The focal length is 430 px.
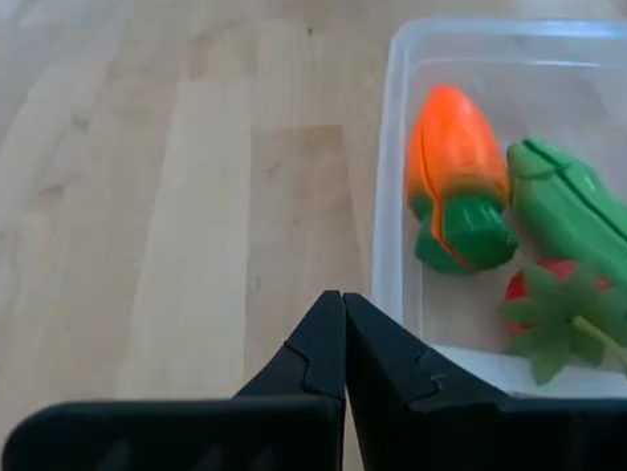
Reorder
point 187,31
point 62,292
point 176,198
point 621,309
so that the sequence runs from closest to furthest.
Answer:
point 621,309
point 62,292
point 176,198
point 187,31

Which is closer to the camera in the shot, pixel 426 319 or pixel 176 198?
pixel 426 319

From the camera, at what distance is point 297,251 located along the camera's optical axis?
0.184 m

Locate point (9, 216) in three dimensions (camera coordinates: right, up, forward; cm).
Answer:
(-14.6, 0.9, 20.3)

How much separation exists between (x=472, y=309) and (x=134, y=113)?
205 millimetres

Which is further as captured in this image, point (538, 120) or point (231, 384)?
point (538, 120)

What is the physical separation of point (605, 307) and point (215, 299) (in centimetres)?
13.6

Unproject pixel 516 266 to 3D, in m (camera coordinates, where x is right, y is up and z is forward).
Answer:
(0.081, -0.012, 0.172)

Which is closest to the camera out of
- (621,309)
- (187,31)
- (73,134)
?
(621,309)

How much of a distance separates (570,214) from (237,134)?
158 millimetres

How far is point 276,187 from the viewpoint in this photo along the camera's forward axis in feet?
0.674

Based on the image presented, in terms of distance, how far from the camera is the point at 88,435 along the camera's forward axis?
3.6 centimetres

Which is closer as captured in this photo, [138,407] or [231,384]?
[138,407]

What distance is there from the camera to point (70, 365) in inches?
6.29

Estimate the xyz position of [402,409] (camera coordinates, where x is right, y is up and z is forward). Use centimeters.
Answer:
(1.3, -2.5, 6.1)

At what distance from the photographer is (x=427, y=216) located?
162mm

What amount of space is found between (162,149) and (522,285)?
0.181 m

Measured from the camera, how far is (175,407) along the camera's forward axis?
0.036m

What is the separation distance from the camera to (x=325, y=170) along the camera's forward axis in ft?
0.689

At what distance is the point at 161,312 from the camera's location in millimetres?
171

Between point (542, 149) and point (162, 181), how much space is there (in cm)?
17.1

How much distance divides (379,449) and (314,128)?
18.1cm

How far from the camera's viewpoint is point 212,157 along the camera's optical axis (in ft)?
0.719
